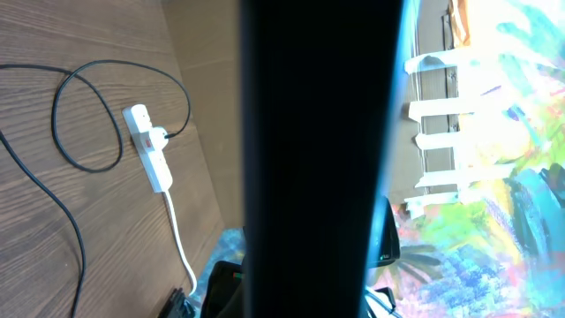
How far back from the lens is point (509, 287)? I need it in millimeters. 1066
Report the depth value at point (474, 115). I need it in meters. 0.895
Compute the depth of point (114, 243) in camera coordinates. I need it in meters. 0.523
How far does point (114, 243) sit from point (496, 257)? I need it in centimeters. 122.1
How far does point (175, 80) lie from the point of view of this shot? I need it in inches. 35.2
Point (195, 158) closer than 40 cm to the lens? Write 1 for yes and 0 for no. 0
